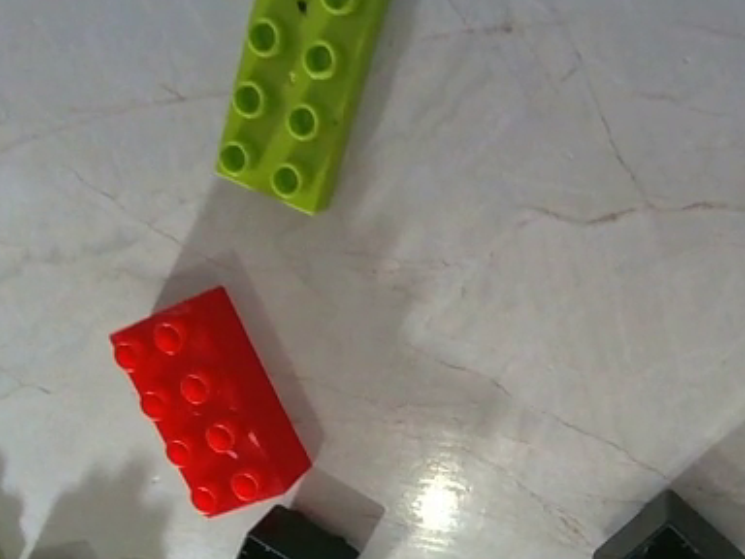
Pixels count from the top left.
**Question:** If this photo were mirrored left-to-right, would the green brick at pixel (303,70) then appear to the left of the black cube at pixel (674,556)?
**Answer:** no

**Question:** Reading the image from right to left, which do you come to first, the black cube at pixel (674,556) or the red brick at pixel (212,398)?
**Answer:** the black cube

